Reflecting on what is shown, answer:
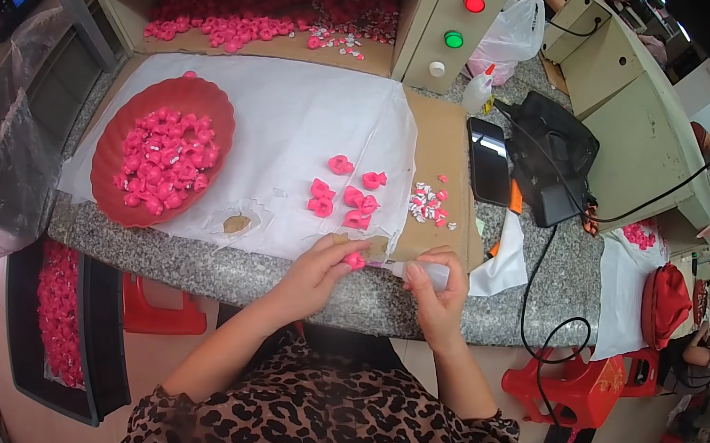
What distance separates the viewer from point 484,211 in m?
0.44

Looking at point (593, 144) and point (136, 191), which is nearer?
point (136, 191)

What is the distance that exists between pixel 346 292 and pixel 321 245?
0.08 m

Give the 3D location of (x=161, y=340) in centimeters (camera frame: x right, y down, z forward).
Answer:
(-100.1, 60.9, 115.3)

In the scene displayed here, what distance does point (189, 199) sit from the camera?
14.02 inches

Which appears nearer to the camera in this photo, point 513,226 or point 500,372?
point 513,226

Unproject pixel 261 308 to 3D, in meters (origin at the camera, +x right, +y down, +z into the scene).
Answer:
(-0.104, 0.096, 0.299)

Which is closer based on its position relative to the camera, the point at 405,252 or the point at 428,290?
the point at 428,290

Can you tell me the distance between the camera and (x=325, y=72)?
0.44 metres

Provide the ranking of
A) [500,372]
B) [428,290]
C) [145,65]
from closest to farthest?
[428,290] → [145,65] → [500,372]

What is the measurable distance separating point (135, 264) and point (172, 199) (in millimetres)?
118

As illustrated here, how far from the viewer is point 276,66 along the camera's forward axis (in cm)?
43.5

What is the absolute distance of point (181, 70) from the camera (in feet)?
1.39

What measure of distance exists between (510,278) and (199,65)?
0.67 metres

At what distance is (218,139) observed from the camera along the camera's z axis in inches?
15.28

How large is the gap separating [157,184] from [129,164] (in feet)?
0.21

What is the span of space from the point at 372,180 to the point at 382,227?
2.58 inches

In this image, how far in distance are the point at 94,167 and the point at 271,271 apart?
1.150 feet

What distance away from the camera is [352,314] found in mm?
367

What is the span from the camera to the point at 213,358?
27.9 cm

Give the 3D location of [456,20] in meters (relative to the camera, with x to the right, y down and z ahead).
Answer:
(0.149, -0.293, 0.323)

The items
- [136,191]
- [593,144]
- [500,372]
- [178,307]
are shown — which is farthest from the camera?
[500,372]

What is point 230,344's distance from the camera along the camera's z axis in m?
0.29
